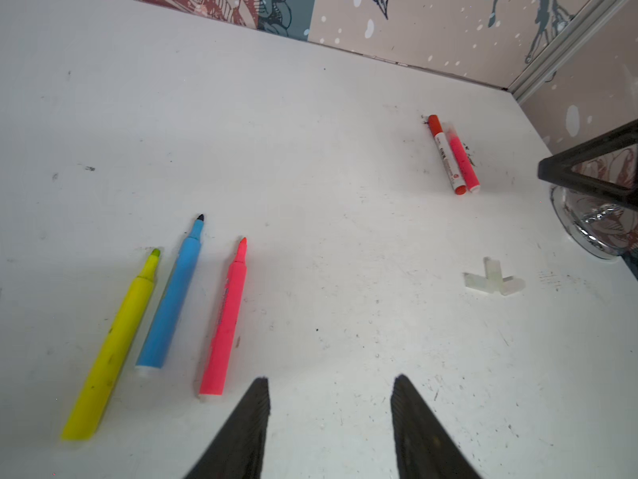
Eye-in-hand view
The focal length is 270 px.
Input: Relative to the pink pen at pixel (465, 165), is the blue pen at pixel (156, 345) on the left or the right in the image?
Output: left
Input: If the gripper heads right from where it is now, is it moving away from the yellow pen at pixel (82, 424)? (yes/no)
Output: yes
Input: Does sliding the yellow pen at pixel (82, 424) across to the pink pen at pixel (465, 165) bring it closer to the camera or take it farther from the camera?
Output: farther
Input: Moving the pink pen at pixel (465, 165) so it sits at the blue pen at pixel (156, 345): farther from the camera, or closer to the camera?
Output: closer
